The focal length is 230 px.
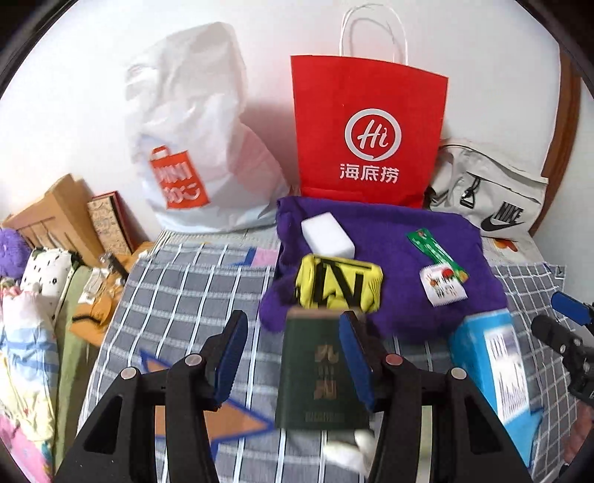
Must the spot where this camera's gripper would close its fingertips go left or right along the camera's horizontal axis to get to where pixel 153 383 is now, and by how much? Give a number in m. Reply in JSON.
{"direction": "left", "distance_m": 0.052}

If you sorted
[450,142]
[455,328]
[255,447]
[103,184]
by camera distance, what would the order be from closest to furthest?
[255,447] → [455,328] → [450,142] → [103,184]

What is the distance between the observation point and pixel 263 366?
0.766 feet

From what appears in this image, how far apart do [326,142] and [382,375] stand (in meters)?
0.315

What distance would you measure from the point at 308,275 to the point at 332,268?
3.6cm

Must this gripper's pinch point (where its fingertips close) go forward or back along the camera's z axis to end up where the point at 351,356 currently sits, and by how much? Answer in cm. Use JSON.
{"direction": "back", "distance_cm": 3.5}

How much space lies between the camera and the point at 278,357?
0.792 ft

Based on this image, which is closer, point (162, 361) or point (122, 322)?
point (162, 361)

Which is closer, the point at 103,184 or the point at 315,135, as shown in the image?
the point at 315,135

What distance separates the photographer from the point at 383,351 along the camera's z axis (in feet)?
0.270

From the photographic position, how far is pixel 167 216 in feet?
1.175

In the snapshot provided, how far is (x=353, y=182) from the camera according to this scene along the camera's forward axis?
1.138 feet

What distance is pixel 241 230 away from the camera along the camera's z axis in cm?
38.1

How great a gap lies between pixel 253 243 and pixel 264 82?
29.7 cm

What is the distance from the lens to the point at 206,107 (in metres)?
0.207

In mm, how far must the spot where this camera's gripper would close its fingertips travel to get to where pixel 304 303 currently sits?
123

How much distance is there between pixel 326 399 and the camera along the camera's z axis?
6.23 inches

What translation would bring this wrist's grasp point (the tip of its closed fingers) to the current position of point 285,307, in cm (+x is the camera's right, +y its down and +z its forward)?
(-0.9, 1.9, 11.4)

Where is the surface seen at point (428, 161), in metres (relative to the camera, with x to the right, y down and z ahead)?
(0.215, -0.154, 0.294)

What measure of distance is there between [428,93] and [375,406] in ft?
1.170

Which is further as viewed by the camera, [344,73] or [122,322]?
[122,322]

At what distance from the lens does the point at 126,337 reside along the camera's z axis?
247 millimetres

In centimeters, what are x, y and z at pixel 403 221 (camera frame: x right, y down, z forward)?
(19.2, -6.5, 36.3)

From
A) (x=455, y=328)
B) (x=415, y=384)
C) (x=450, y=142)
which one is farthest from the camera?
(x=450, y=142)

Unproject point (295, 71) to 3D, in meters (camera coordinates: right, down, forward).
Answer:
(0.003, -0.245, 0.227)

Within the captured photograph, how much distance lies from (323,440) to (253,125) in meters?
0.502

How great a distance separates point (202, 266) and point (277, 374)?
19.8 centimetres
